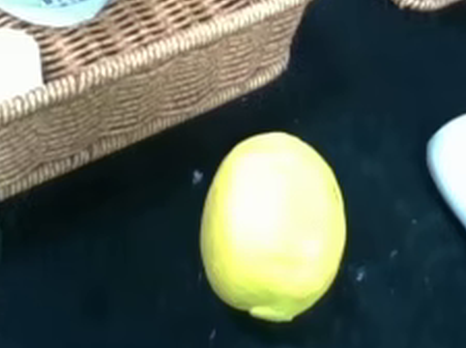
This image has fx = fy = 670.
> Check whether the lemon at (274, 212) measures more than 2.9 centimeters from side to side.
Yes
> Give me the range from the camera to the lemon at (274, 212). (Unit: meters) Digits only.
0.264
